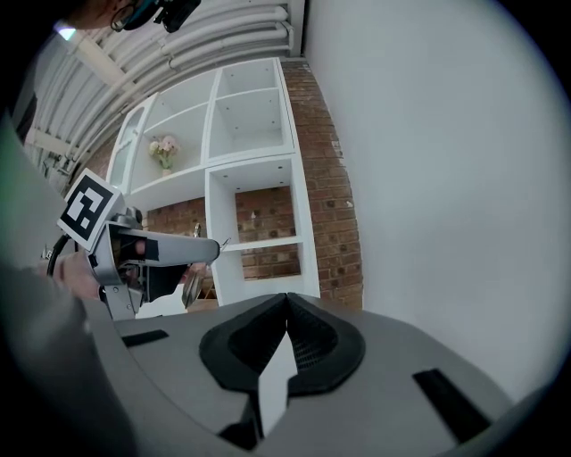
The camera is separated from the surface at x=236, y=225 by 575 mm.
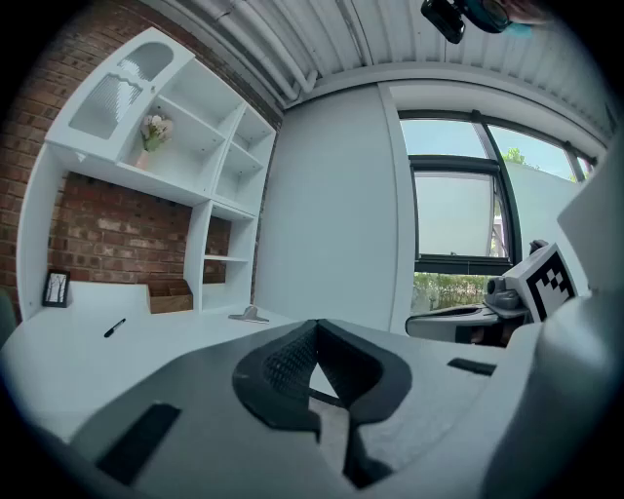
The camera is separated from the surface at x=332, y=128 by 1028 mm.
